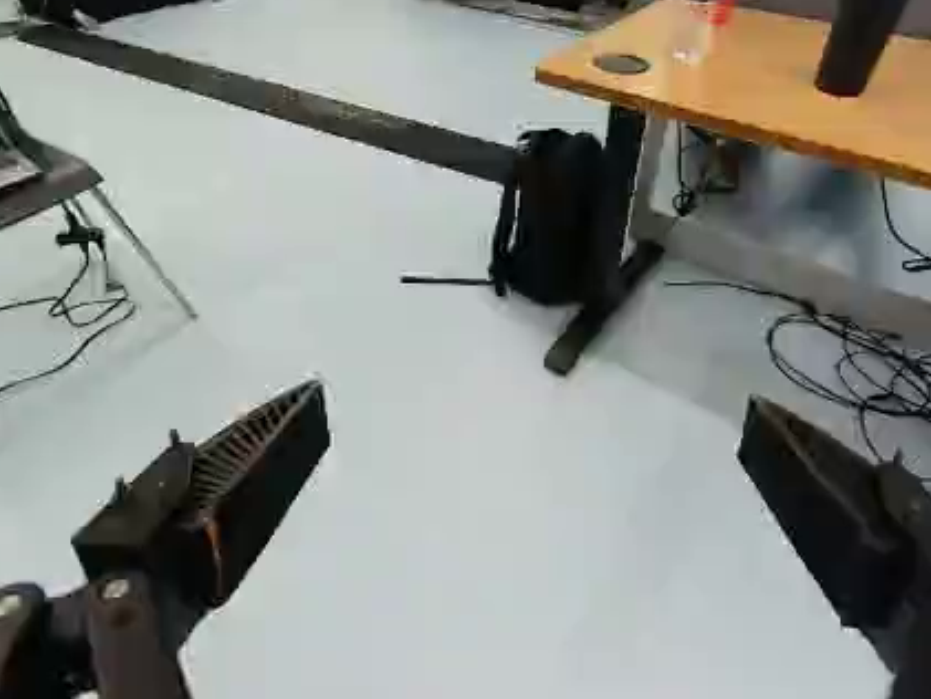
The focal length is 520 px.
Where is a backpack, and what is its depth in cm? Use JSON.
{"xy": [545, 226], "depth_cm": 130.0}
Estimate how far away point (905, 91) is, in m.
0.807
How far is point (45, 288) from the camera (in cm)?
141.9
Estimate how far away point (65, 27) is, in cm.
309.6
